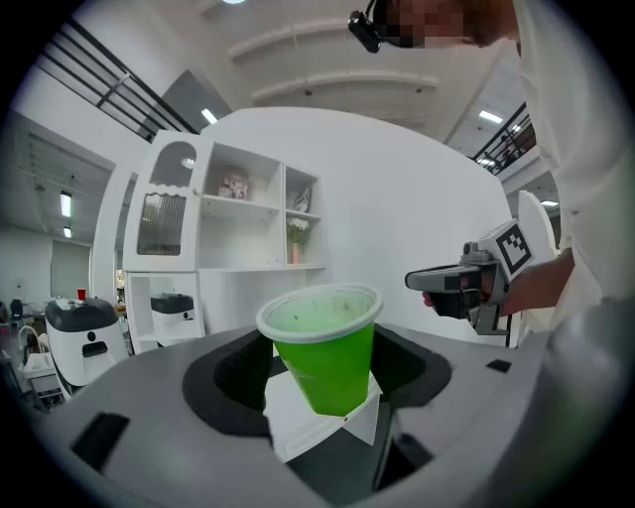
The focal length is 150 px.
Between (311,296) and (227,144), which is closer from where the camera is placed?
(311,296)

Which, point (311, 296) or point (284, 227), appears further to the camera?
point (284, 227)

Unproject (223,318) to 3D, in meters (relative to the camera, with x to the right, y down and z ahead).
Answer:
(-0.925, 0.651, 1.253)

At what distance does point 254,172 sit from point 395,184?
863 millimetres

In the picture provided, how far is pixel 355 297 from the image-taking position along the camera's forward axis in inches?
3.71

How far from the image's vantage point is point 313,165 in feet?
3.471

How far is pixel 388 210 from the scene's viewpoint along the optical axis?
749mm

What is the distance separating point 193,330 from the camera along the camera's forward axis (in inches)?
20.18

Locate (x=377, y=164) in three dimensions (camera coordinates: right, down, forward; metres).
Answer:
(0.366, -0.549, 0.818)

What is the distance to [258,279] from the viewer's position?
1.236m

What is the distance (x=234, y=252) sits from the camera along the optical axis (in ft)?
2.664

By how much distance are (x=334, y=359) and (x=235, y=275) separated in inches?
57.16

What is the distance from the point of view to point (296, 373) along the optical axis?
70mm

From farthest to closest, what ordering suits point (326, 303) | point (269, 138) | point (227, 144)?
point (269, 138) > point (227, 144) > point (326, 303)

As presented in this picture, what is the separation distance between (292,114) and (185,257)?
1.698 metres

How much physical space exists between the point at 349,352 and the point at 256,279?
1.315 metres

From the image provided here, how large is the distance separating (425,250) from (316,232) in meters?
0.652

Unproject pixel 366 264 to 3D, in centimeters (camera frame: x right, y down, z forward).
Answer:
(26.0, 6.5, 78.6)

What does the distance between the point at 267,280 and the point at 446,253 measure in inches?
49.39

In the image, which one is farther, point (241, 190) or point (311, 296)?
point (241, 190)

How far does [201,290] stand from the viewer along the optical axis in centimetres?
133.2

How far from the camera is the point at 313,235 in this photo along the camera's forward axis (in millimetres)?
1015

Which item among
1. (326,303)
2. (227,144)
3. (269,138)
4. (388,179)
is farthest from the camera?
(269,138)
